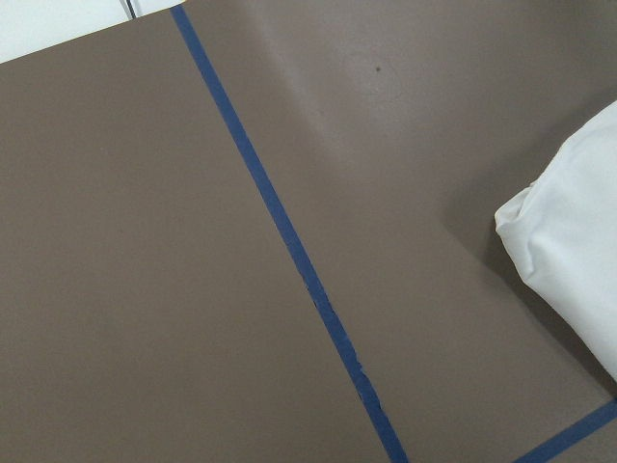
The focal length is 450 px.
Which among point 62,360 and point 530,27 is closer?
point 62,360

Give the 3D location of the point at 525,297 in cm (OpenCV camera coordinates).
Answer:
(15.2, 4.5, 31.5)

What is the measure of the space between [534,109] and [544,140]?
0.028 metres

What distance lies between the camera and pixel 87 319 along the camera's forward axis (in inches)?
11.30

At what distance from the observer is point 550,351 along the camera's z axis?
1.001 feet

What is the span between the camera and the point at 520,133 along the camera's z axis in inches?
13.96

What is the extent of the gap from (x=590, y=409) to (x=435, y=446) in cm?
11.0

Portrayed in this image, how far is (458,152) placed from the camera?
0.344 m

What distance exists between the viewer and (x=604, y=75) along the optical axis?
378 mm

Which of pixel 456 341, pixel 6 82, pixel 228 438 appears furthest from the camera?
pixel 6 82

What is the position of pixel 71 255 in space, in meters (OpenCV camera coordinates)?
(-0.158, 0.014, 0.298)

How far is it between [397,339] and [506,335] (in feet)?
0.249

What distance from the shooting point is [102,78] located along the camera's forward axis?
33.7 centimetres

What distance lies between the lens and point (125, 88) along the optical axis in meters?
0.336

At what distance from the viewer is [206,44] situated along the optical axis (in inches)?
13.89

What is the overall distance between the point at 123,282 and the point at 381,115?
22.3cm

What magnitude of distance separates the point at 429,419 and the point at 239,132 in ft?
0.778

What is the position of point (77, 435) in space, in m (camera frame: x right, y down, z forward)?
(-0.139, 0.121, 0.268)

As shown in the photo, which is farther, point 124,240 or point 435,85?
point 435,85

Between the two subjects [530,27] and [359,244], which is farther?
[530,27]

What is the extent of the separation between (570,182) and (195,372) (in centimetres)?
30.4

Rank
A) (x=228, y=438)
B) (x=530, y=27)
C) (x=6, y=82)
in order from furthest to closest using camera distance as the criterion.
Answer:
1. (x=530, y=27)
2. (x=6, y=82)
3. (x=228, y=438)

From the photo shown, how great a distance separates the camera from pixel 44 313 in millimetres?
286
